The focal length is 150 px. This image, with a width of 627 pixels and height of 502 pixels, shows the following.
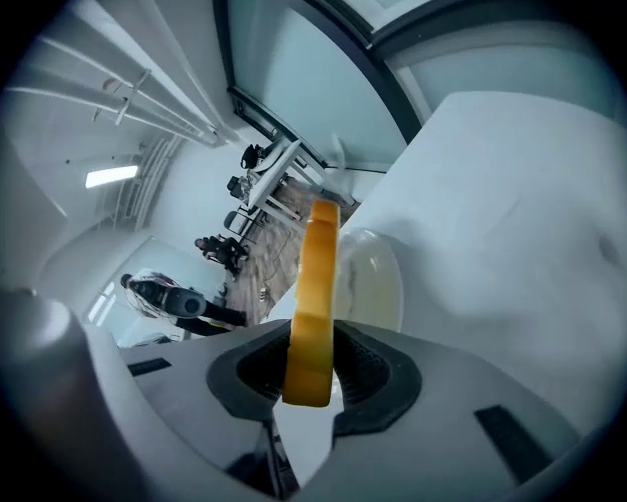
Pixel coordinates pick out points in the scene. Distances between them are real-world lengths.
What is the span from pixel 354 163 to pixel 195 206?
12.198 feet

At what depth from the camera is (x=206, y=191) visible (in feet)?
10.005

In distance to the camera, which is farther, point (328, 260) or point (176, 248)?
point (176, 248)

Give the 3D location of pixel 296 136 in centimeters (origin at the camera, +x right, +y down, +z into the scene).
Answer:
(-22.0, -145.8, 166.0)

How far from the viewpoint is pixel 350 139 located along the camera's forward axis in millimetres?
1084

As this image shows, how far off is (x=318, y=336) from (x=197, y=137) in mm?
3437

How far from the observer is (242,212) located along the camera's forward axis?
10.458 ft

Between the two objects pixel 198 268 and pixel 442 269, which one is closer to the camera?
pixel 442 269

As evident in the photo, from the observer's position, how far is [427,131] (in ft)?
0.570

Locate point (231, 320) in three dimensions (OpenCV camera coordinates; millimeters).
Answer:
(-1198, 1016, 1959)

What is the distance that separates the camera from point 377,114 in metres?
0.654

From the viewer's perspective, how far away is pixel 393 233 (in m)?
0.166

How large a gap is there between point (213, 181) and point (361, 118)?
354.6cm

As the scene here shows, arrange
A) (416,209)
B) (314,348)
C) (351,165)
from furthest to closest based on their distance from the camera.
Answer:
(351,165) → (416,209) → (314,348)

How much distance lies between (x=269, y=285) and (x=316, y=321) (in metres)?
1.949

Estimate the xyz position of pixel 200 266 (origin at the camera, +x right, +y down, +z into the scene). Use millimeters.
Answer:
(-3045, 420, 3553)

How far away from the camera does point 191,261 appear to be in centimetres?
343.4

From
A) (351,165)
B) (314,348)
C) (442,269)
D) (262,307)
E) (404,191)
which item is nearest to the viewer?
(314,348)

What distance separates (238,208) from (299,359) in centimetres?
378.1

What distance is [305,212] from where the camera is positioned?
199.0 cm

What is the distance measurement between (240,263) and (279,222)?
1599 mm

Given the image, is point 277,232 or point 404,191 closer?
point 404,191

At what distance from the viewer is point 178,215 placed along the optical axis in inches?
119.31
